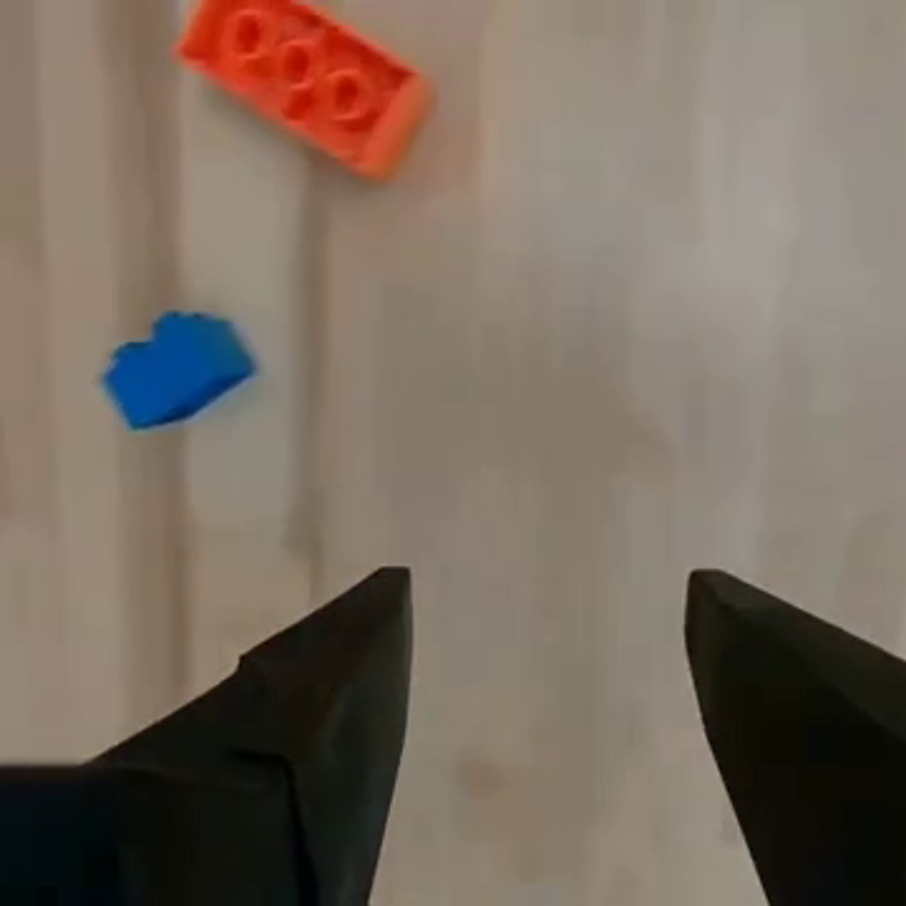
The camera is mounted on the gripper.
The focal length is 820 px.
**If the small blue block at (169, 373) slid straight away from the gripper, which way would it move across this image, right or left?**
Left.

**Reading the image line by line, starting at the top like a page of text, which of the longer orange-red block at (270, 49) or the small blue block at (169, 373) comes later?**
The small blue block.

